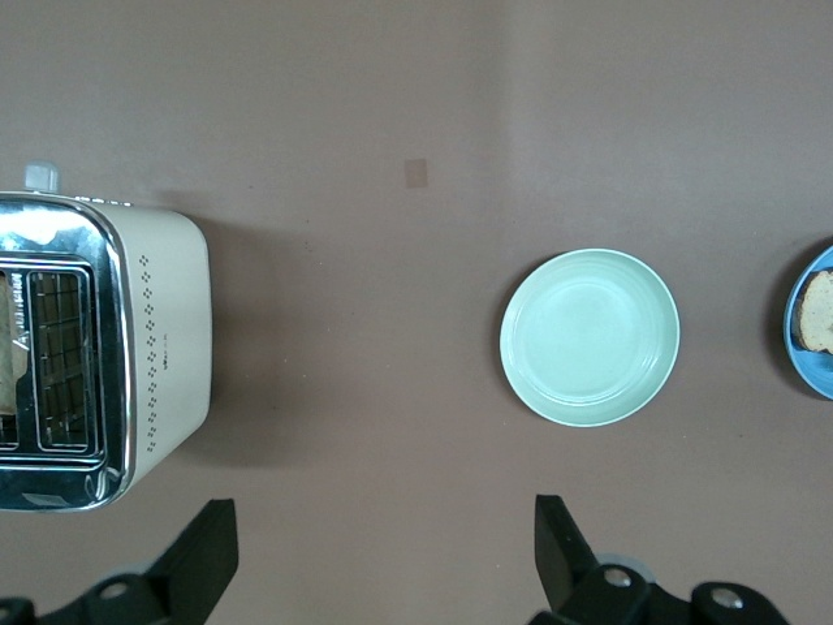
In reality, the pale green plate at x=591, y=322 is 20 cm wide.
